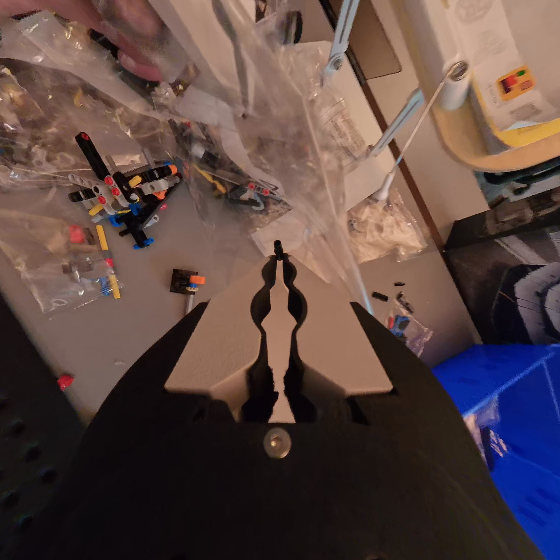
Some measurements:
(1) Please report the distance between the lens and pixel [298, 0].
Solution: Close to 34.5 cm.
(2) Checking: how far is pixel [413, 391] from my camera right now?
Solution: Pixel [413, 391] sits about 6.4 cm away.
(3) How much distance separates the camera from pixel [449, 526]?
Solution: Close to 3.9 cm.
